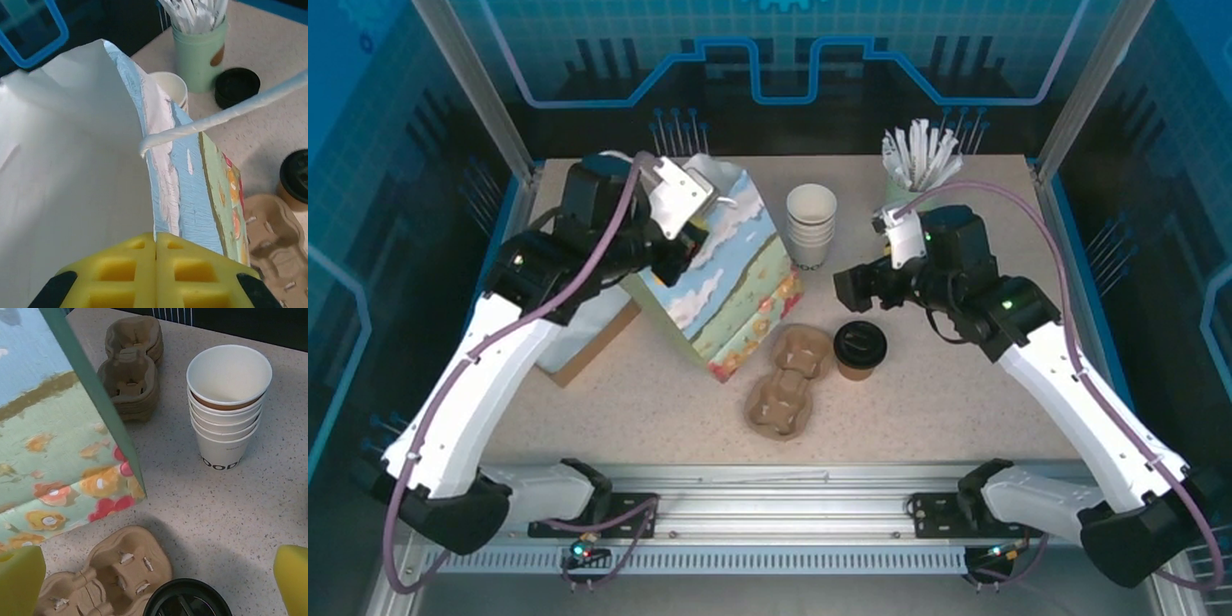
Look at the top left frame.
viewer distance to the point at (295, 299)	369 millimeters
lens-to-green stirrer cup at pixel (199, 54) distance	501 millimeters
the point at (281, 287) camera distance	374 millimeters
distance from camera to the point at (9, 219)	231 millimeters
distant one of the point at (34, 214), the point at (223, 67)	the point at (223, 67)
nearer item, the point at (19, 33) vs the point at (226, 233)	the point at (226, 233)
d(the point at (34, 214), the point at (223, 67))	505 millimeters
